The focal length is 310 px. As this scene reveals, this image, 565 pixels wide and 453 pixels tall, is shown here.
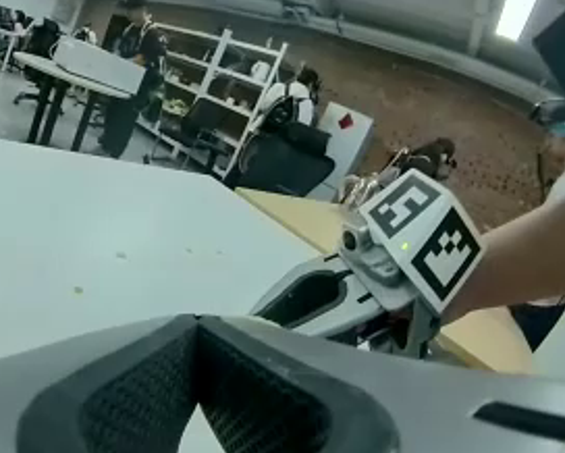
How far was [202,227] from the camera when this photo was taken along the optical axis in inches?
21.20

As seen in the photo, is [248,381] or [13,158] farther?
[13,158]

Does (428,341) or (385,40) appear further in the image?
(385,40)

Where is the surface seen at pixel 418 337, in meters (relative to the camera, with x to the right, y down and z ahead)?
(0.106, 0.086, 0.248)

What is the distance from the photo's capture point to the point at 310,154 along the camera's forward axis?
6.116 feet

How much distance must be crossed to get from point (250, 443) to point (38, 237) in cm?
30.8

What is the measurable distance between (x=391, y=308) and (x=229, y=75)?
14.200ft

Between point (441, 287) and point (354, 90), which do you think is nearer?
point (441, 287)

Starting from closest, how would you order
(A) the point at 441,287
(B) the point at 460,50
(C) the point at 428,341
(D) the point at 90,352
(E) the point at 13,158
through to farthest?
(D) the point at 90,352, (A) the point at 441,287, (C) the point at 428,341, (E) the point at 13,158, (B) the point at 460,50

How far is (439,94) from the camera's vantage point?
346.8 centimetres

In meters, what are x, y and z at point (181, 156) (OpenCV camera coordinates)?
(-1.339, -0.931, 4.025)

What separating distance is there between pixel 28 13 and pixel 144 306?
6015 mm

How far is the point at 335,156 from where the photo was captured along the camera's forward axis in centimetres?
343.4

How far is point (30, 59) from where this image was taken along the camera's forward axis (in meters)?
1.512

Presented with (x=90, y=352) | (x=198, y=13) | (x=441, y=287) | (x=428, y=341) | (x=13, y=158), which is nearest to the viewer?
(x=90, y=352)

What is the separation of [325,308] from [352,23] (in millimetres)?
4201

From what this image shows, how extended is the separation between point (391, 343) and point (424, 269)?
0.080m

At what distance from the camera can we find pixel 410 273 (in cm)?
22.1

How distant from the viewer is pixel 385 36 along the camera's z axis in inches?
133.32

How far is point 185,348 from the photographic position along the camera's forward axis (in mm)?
99

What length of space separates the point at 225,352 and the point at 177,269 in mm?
309

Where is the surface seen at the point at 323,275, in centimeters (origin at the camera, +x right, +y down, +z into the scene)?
(3.6, 4.3, 29.0)

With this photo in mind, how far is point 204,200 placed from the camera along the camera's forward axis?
2.218ft
